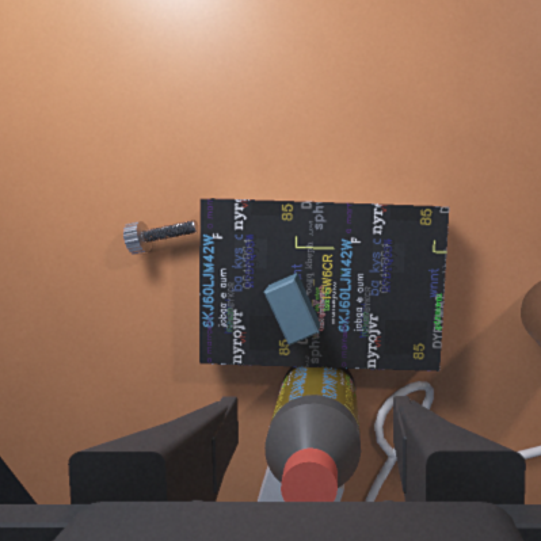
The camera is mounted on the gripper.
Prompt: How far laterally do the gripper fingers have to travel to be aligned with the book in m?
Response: 0.006 m to the right

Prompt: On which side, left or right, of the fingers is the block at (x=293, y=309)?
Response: Left

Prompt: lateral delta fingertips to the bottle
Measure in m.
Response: 0.009 m to the left

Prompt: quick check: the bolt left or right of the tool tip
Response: Left

